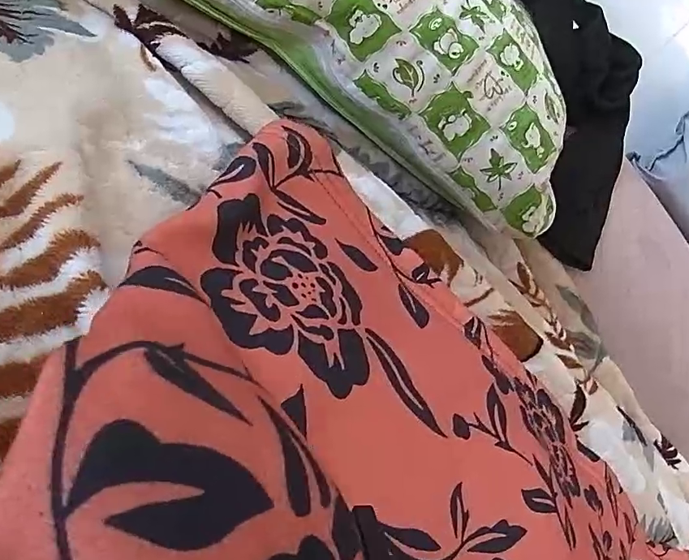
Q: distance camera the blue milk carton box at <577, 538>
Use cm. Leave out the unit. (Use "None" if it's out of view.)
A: None
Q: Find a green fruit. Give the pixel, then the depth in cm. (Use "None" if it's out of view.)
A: None
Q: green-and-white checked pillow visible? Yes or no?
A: yes
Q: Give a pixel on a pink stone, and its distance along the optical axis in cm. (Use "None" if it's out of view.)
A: None
